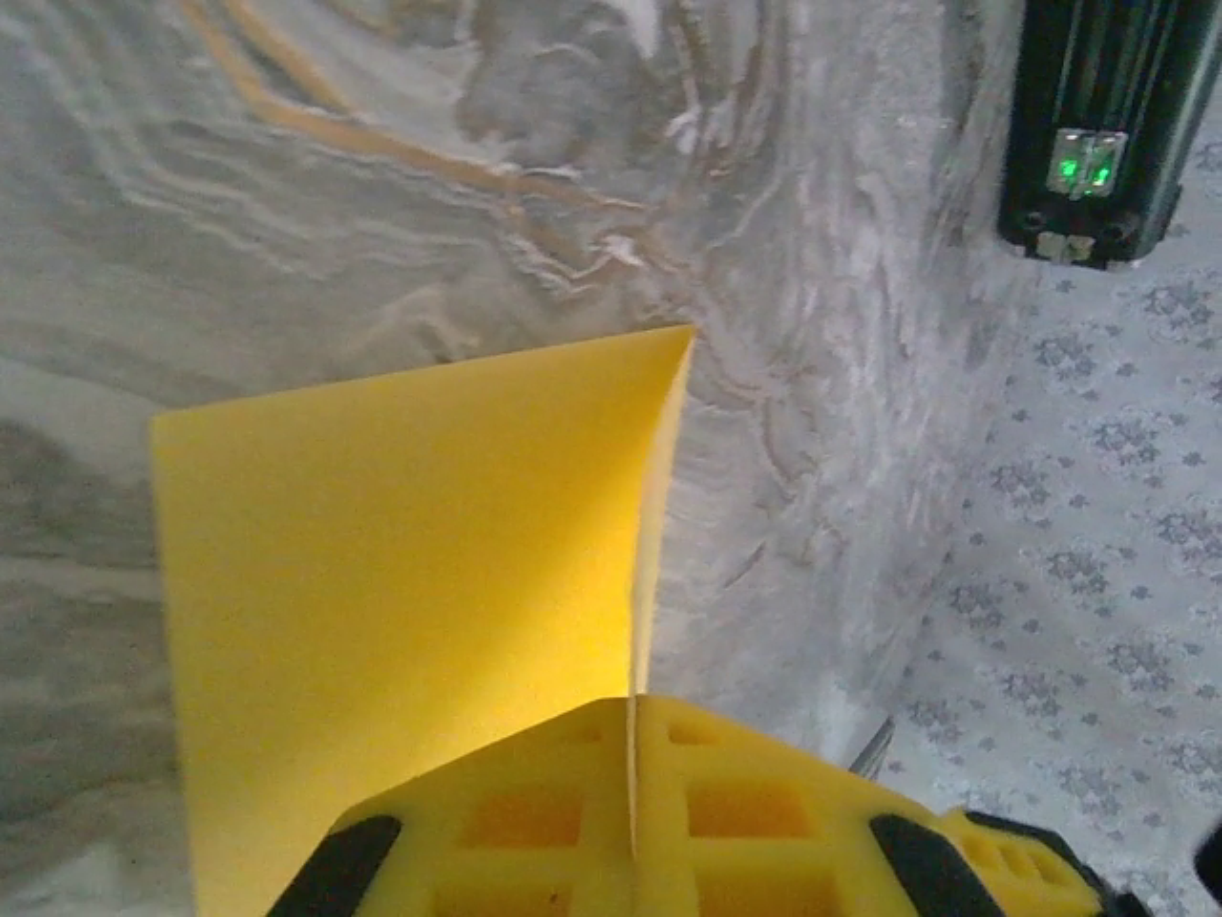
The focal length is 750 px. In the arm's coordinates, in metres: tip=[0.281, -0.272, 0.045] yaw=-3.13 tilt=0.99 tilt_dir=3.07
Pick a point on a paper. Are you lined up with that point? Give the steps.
Paper: at (409, 558)
Where the gripper would land if lowered straight down: (457, 648)
Error right in the picture ≈ -0.005 m
Error up in the picture ≈ 0.019 m
Picture right, in the arm's axes = (cos(yaw), sin(yaw)) = (cos(-3.13), sin(-3.13)) = (-1.000, -0.012)
Picture up, in the arm's axes = (-sin(yaw), cos(yaw)) = (0.012, -1.000)
Move = error right * picture right + error up * picture up = -0.005 * (-1.000, -0.012) + 0.019 * (0.012, -1.000) = (0.005, -0.019) m
Target = tip + move = (0.281, -0.272) + (0.005, -0.019) = (0.286, -0.291) m
Distance to move = sqrt(0.005^2 + (-0.019)^2) = 0.01965 m
Lined up (within 0.02 m)? 0.01965 < 0.02, so yes
